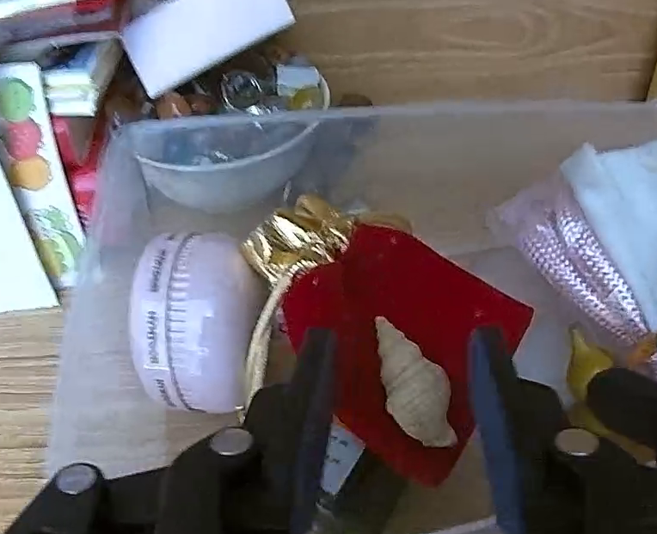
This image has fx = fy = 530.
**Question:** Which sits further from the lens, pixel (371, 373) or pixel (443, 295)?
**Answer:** Pixel (443, 295).

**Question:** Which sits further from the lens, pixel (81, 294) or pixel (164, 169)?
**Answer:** Pixel (164, 169).

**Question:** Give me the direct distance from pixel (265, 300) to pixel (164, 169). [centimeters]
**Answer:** 8.3 cm.

